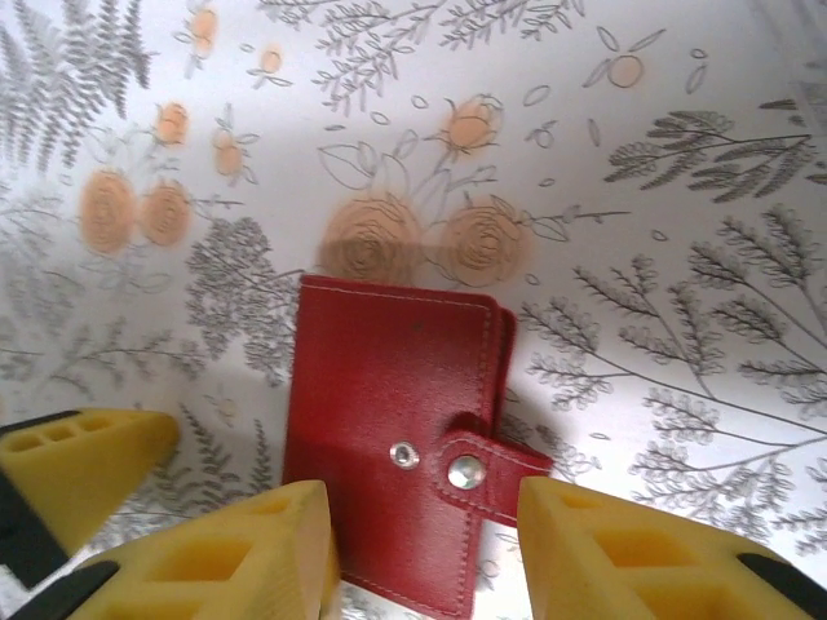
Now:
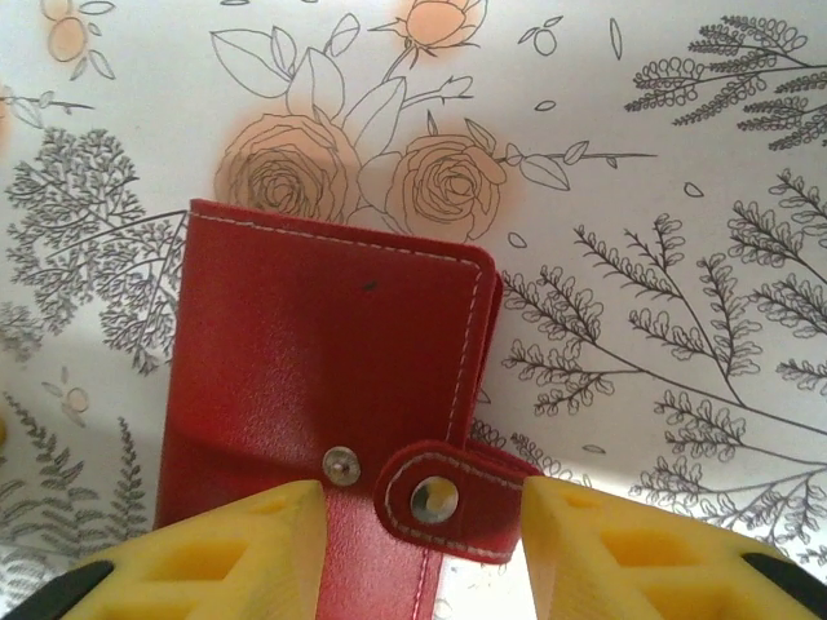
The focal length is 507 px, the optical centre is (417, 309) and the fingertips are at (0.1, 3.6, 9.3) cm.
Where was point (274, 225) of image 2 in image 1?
[352, 288]
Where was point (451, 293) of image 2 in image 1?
[470, 329]
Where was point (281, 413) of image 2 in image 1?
[361, 419]
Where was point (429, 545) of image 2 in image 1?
[468, 508]
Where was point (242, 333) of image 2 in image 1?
[334, 364]
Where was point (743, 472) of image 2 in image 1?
[719, 452]
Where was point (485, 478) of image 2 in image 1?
[501, 456]
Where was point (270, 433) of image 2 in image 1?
[355, 433]
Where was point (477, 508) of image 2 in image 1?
[497, 478]
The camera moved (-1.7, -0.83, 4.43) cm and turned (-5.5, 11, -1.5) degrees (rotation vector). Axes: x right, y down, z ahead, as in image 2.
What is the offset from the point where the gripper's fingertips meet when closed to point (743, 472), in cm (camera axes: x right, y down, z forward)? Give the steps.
Same point in image 1: (719, 452)
Lens distortion: small
With the camera's turn undone = (719, 452) rotated by (5.5, -11, 1.5) degrees = (592, 397)
Shift in x = 592 - 743 = -151 px
Pixels from centre = 592 - 417 = 175 px
Depth = (focal length * move right - pixels from centre * move ahead) / shift = (507 * (-1.7) - 175 * 4.43) / (-151) = (-861.9 - 775.25) / (-151) = -1637.15 / (-151) = 10.8 cm
Right of the camera = (x - centre x) * depth / focal length = (743 - 417) * 10.8 / 507 = 6.9 cm
Down from the camera = (y - centre y) * depth / focal length = (472 - 309) * 10.8 / 507 = 3.5 cm
Offset = (right, down, depth) - fingertips = (6.9, 3.5, 10.8) - (0.1, 3.6, 9.3) = (6.8, -0.1, 1.5) cm
Between the fingers? no
